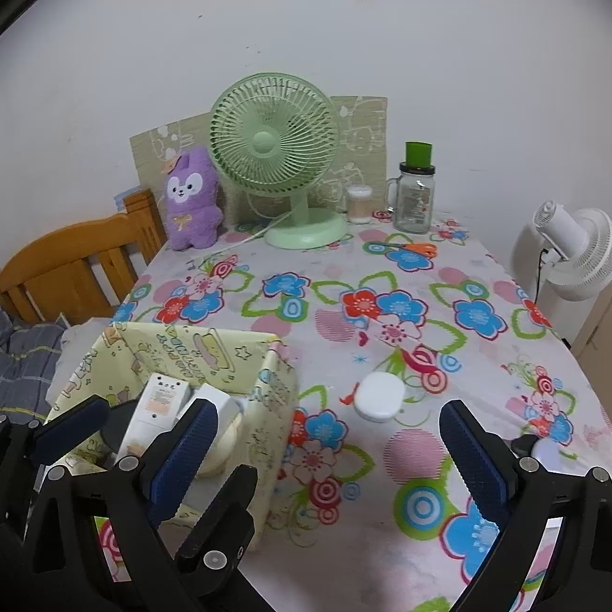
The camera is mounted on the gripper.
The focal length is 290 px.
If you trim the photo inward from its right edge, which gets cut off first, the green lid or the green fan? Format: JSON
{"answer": "the green lid"}
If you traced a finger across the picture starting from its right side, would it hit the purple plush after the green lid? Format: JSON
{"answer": "yes"}
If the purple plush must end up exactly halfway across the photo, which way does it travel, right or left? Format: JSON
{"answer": "right"}
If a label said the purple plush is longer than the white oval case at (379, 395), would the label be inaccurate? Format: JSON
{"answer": "no"}
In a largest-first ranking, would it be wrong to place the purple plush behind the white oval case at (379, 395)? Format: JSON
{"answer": "yes"}
